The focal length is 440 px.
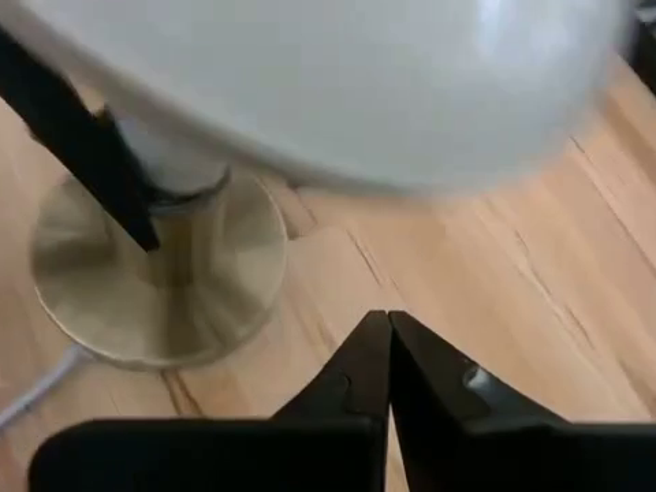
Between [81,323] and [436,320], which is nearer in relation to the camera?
[81,323]

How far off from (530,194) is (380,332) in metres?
0.221

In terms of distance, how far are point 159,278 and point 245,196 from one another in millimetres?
54

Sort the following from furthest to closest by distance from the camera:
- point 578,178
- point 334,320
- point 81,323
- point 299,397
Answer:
point 578,178 > point 334,320 > point 81,323 > point 299,397

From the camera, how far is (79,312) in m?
0.168

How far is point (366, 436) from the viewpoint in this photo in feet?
0.110

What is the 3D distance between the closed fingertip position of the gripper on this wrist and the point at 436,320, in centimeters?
11.5

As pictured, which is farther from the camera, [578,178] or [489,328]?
[578,178]

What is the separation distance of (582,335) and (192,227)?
0.709ft

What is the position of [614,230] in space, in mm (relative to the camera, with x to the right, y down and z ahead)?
(187, -10, 280)

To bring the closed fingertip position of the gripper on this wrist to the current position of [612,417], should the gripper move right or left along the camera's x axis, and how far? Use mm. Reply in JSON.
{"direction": "right", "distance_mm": 133}

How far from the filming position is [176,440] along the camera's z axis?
3.4 cm

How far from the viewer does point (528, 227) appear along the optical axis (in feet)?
0.847

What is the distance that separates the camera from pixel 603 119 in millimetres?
327

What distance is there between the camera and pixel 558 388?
0.219 metres

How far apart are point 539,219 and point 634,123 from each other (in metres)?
0.158

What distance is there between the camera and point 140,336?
0.167 metres

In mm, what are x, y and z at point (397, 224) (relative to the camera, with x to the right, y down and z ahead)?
(37, -11, 233)

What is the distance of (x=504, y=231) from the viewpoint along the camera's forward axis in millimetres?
252

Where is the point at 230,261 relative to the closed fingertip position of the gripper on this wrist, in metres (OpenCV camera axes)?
(-0.055, -0.013, 0.077)

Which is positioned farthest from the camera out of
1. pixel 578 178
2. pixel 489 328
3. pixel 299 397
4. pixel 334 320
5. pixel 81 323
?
pixel 578 178

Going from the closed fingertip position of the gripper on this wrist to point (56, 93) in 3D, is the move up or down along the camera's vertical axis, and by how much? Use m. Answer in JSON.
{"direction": "up", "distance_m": 0.050}

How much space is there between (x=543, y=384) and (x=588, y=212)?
0.126 metres

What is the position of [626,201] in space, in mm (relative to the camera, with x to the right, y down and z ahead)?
(207, -31, 295)

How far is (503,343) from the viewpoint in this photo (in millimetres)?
221

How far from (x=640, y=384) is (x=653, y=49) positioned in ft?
0.981

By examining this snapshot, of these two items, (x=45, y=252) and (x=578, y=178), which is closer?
(x=45, y=252)
